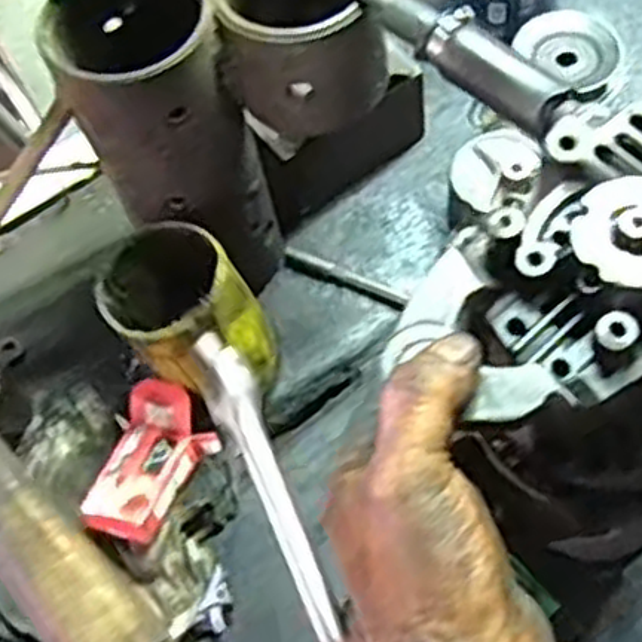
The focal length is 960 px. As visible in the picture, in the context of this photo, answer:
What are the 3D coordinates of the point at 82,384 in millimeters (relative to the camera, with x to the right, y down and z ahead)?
(-154, 40, 659)

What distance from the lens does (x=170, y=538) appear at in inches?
23.12

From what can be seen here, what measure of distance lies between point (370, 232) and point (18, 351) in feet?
0.823

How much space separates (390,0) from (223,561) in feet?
1.127

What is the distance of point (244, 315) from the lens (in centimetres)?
58.6

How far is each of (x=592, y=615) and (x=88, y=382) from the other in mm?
350

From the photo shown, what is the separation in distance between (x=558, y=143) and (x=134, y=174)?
10.47 inches

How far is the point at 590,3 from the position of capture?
2.535 ft

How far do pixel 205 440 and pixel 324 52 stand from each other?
25.3 centimetres

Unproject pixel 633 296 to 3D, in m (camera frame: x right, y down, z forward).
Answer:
(0.111, -0.009, 0.333)

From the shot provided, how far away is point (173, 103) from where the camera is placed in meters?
0.500

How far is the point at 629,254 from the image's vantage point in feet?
1.089

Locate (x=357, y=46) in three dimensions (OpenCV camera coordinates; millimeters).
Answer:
(19, -146, 502)

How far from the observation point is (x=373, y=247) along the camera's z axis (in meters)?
0.682

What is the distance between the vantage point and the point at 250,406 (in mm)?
515

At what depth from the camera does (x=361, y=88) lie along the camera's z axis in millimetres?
532

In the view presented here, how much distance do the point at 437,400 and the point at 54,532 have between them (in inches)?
4.68

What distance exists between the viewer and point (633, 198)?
340 mm
